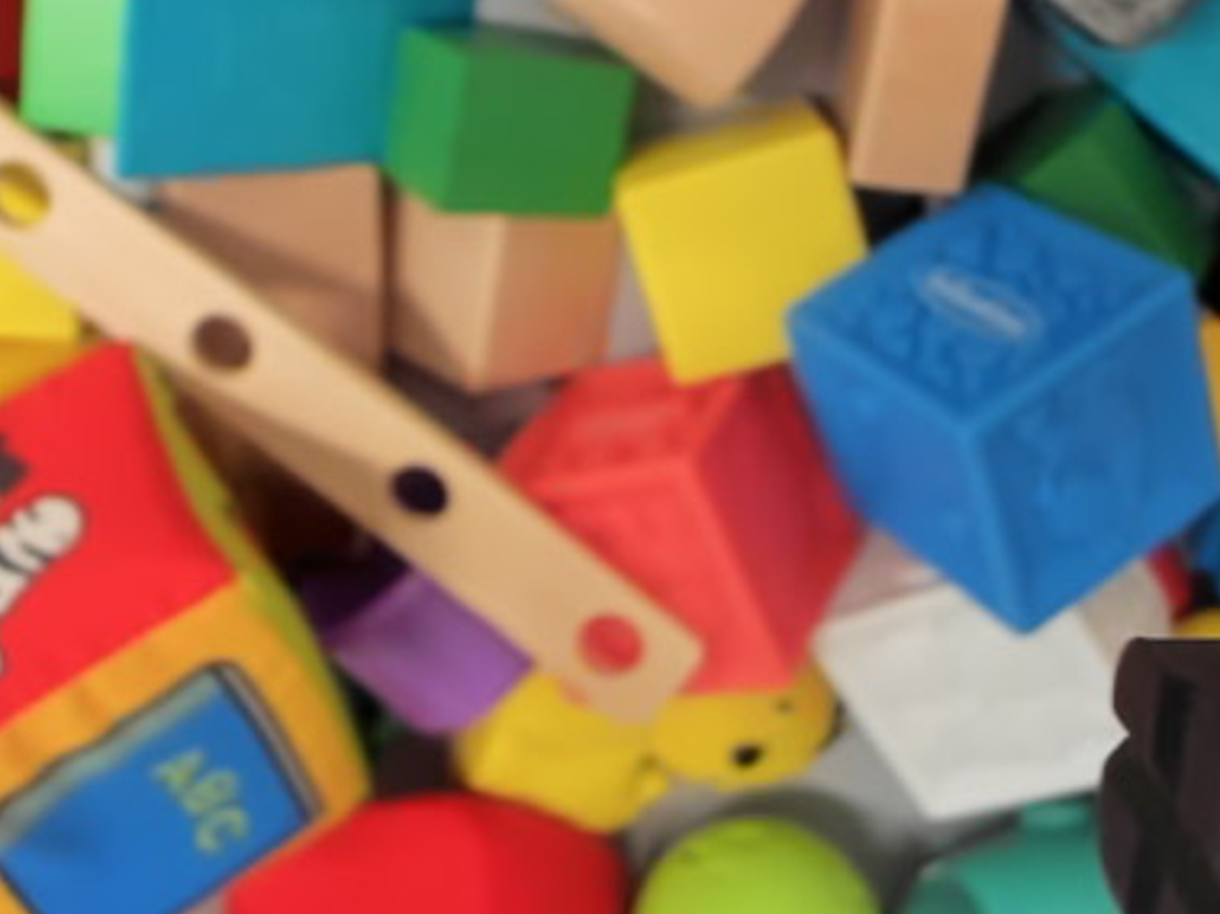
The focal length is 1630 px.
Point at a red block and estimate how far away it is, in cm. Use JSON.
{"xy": [700, 487], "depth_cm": 32.0}
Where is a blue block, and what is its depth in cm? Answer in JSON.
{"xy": [1002, 374], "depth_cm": 29.5}
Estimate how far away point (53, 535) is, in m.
0.287
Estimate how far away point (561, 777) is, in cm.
38.4
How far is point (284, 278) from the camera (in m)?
0.356
